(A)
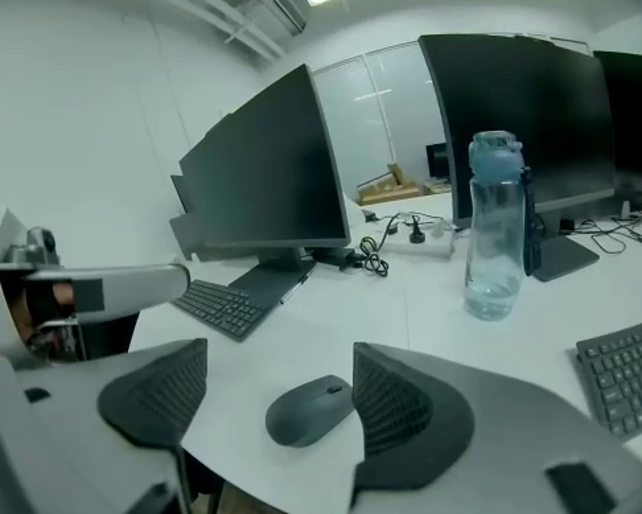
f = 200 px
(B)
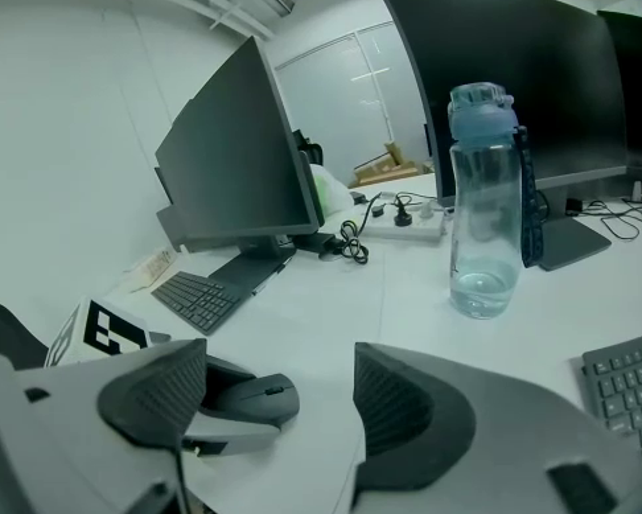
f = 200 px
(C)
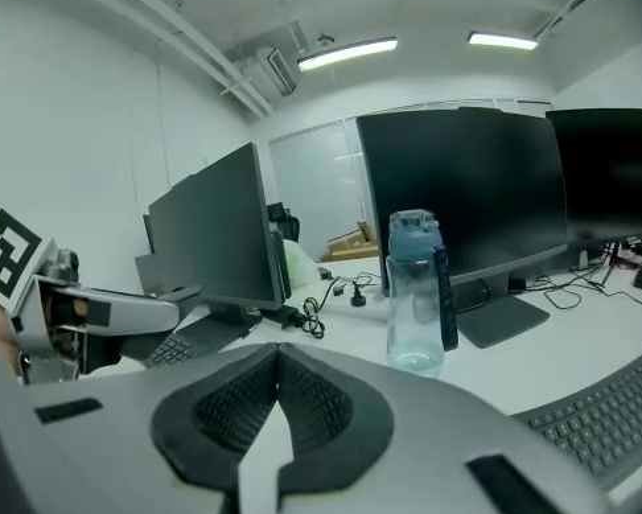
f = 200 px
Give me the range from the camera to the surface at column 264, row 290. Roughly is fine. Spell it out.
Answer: Fourteen inches.
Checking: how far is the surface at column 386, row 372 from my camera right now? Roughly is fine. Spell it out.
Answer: Three inches.
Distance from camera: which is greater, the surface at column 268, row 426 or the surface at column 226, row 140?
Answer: The surface at column 226, row 140.
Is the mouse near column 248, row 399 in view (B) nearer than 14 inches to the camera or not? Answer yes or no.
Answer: Yes.
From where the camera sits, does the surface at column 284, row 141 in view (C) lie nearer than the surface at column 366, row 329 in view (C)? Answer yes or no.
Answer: No.
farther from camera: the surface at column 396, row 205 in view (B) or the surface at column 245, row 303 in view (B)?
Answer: The surface at column 396, row 205 in view (B).
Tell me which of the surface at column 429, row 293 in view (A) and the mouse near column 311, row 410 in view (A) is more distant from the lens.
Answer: The surface at column 429, row 293 in view (A).
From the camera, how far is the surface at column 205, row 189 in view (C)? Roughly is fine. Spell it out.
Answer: Fifteen inches.
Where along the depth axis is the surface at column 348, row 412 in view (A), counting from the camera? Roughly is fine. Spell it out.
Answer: Eight inches.
